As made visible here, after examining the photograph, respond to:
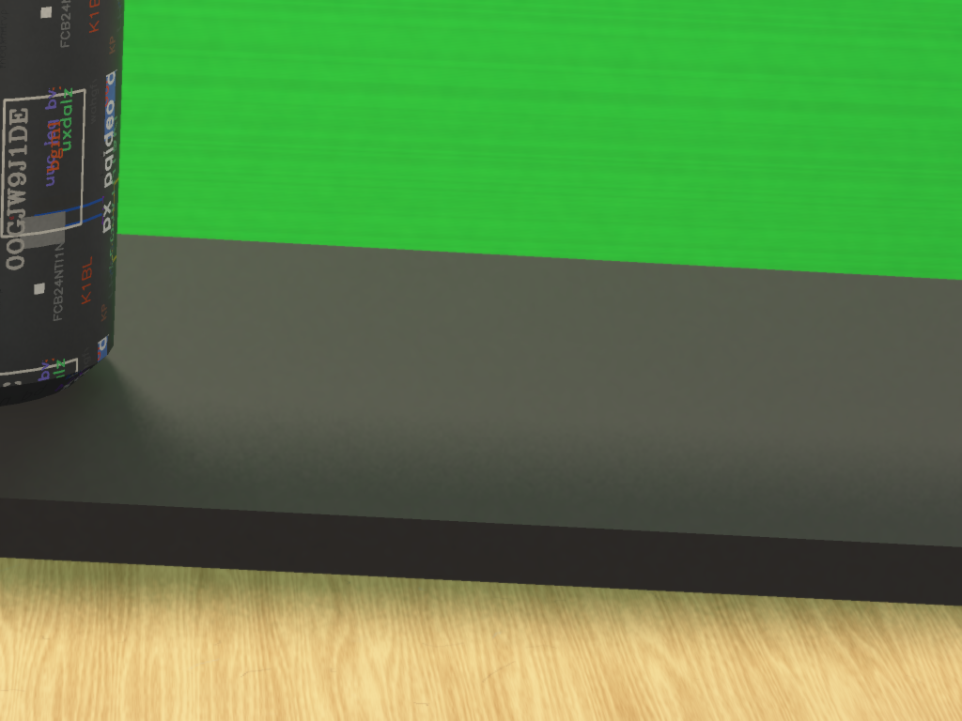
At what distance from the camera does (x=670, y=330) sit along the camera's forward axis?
71.6cm

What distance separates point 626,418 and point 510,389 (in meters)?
0.03

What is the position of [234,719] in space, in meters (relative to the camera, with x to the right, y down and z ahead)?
(-0.088, 0.129, 1.194)

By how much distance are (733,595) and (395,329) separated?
0.66 metres

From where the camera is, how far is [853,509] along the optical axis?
61.2 cm

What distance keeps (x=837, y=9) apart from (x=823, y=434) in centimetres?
70.3

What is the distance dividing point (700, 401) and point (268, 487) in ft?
0.35

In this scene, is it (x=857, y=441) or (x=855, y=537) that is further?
(x=857, y=441)

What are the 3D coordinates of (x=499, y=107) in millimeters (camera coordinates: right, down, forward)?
(7, -101, 1335)

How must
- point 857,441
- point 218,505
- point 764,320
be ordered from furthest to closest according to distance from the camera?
1. point 764,320
2. point 857,441
3. point 218,505

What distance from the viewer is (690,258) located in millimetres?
1361

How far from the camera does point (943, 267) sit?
1.37 meters

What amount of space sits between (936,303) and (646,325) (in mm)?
74

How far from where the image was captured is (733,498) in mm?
614

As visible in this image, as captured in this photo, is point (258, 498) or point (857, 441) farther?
point (857, 441)

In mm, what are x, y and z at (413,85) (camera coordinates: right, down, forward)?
(-27, -110, 1329)

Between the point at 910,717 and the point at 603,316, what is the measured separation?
54.7 cm

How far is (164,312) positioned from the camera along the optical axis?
0.71 meters

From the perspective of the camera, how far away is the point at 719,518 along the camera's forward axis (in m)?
0.60

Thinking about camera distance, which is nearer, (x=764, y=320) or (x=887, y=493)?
(x=887, y=493)

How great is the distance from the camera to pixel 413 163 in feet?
4.39

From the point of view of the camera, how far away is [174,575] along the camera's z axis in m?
1.33

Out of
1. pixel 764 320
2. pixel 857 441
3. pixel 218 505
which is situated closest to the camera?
pixel 218 505
